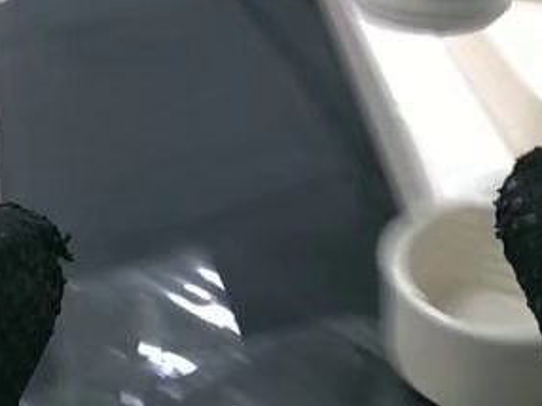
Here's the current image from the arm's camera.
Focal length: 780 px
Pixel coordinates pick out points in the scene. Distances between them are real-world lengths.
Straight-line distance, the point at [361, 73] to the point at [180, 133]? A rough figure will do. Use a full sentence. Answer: The distance from the point at [361, 73] to the point at [180, 133] is 9 centimeters.
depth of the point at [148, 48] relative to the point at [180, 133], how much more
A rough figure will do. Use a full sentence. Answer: The distance from the camera to the point at [148, 48] exceeds that to the point at [180, 133] by 7 centimeters.
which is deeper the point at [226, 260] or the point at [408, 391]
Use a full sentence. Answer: Of the point at [226, 260] and the point at [408, 391], the one with the larger depth is the point at [226, 260].
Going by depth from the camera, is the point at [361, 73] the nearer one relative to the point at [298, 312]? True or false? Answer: False.
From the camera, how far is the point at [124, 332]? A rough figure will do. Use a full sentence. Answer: Seen from the camera, the point at [124, 332] lies at a depth of 25 centimeters.
